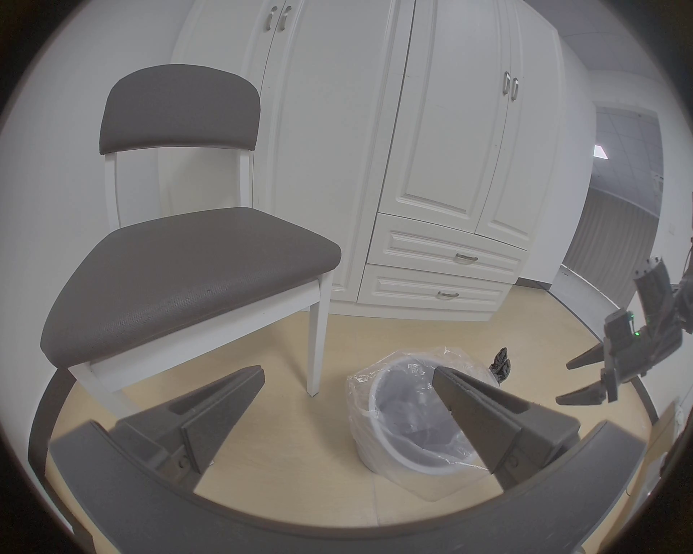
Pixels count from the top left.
How far does the spot at pixel x=263, y=392 lie from the point of view of this shot?
45.1 centimetres.

Need to know the nearer one: the spot at pixel x=454, y=294 or the spot at pixel x=283, y=440.
The spot at pixel x=283, y=440.

In three-dimensional space, how far apart are the spot at pixel x=404, y=310 and the spot at pixel x=242, y=365?
66.7 centimetres.

distance from camera to the spot at pixel x=242, y=365?
51.4 centimetres.

